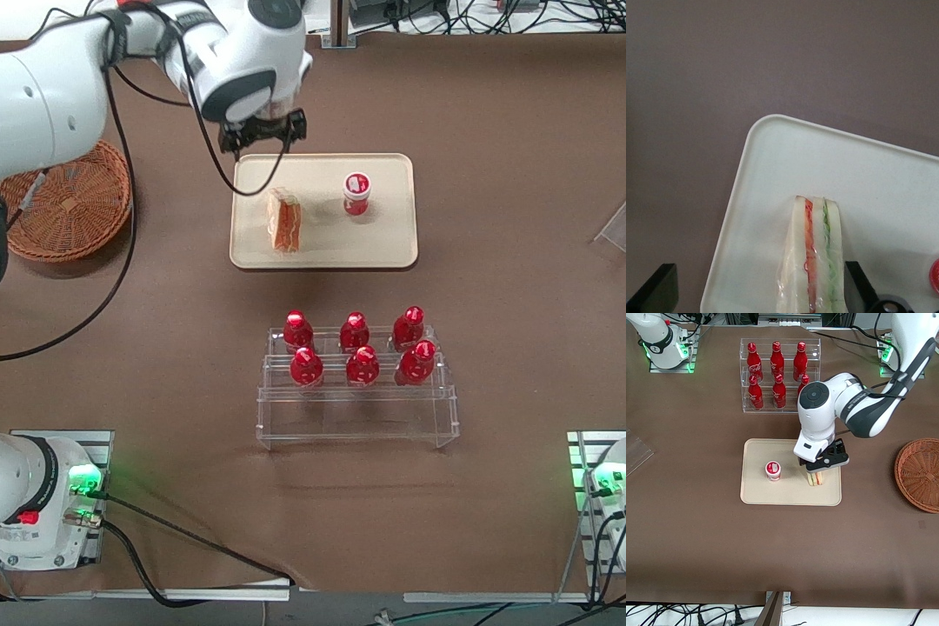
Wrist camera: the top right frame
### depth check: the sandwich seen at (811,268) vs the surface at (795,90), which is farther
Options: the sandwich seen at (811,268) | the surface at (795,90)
the surface at (795,90)

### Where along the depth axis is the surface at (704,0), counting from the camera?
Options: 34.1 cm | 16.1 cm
34.1 cm

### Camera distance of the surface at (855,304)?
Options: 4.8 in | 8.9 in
4.8 in

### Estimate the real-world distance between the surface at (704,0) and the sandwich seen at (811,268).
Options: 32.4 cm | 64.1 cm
32.4 cm

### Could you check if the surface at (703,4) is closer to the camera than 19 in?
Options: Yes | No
Yes

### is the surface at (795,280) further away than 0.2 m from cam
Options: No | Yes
Yes

